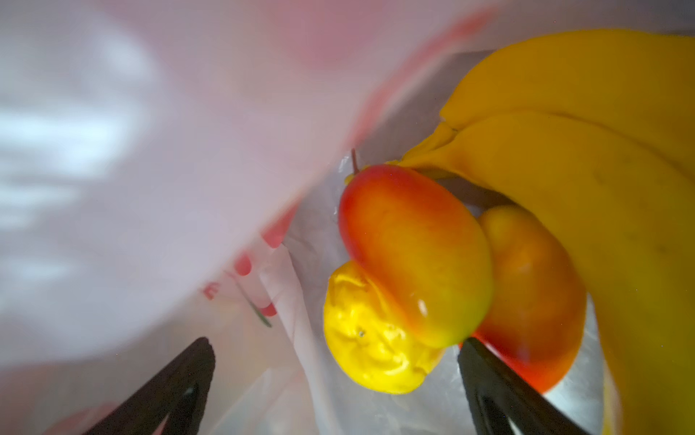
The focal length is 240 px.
pixel 616,121 distance from viewpoint - 0.08 metres
true distance pixel 338,342 to pixel 616,121 - 0.14 metres
straight-line distance pixel 418,198 to pixel 454,155 - 0.03 metres
